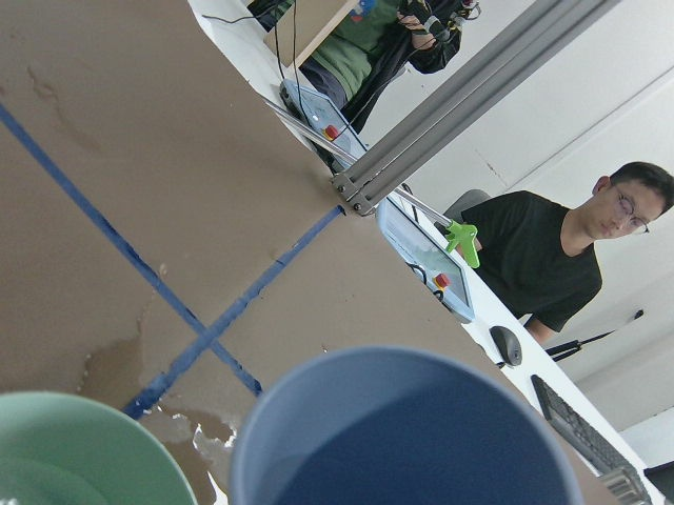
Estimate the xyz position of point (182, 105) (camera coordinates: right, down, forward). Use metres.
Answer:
(-0.160, -0.150, 0.502)

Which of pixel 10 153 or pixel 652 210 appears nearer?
pixel 10 153

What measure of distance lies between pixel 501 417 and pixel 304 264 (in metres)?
0.321

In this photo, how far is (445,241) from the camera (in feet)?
3.893

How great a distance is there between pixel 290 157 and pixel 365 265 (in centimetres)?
17.2

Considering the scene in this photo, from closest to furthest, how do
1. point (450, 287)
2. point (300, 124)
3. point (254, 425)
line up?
point (254, 425) → point (300, 124) → point (450, 287)

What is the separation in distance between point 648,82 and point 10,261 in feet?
8.521

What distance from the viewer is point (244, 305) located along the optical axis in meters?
0.376

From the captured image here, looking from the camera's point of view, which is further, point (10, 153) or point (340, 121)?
point (340, 121)

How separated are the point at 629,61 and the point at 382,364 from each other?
2.524 metres

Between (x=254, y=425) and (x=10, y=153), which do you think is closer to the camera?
(x=254, y=425)

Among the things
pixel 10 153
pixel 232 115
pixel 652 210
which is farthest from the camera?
pixel 652 210

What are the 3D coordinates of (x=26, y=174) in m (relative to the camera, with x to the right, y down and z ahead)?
(-0.192, -0.047, 0.300)

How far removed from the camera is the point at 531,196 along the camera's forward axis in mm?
1540

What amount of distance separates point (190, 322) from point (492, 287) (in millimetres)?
1380

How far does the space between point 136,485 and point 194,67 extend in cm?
50.3

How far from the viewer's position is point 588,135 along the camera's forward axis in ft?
7.555

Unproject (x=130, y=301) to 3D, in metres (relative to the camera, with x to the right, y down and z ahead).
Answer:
(-0.127, 0.031, 0.298)

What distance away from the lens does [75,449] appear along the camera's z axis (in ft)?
0.635

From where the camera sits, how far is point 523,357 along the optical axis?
1215 mm

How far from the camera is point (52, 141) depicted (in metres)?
0.333

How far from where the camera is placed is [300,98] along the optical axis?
1.029m

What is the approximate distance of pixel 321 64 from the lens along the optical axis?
4.684 ft
